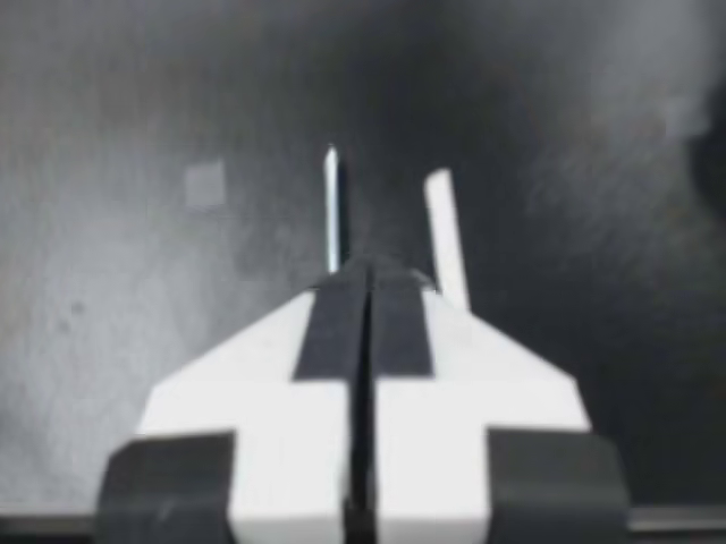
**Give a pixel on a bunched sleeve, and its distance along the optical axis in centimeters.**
No bunched sleeve in this image

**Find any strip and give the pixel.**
[442, 232]

